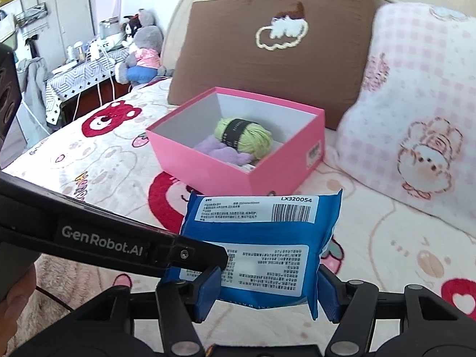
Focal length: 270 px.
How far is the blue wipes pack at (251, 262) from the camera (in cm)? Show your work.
True span ≈ 6.5 cm
Edge pixels: (244, 305), (264, 196)
Span in the image = sqrt((264 - 244)^2 + (305 - 196)^2) = 111 px
Distance = focal length * true span / span in the image = 270 * 6.5 / 111 = 15.8 cm
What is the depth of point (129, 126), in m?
0.737
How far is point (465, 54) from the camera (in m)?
0.296
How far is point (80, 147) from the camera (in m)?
0.677
